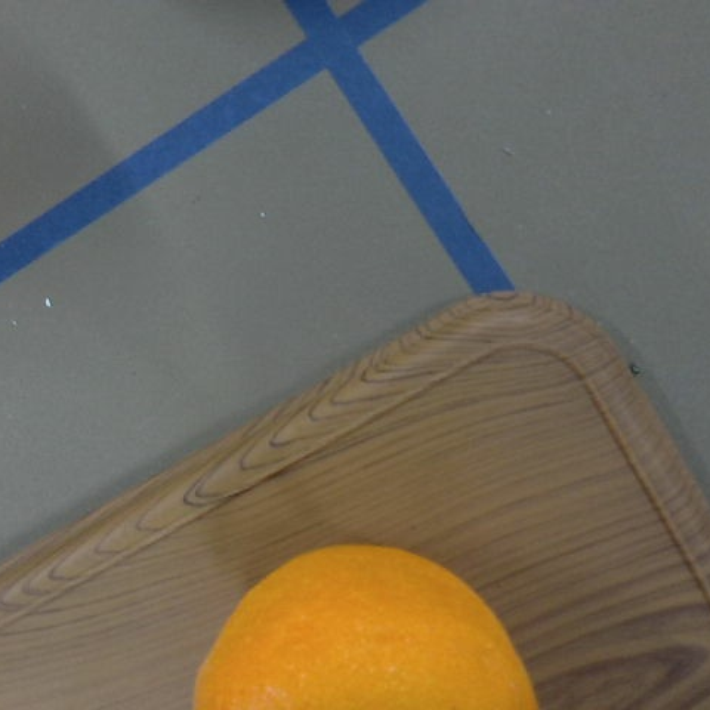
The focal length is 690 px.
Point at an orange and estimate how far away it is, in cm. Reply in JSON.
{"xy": [364, 627], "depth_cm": 13.6}
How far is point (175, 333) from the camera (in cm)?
19.4
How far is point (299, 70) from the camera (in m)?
0.192
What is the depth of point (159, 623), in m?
0.181
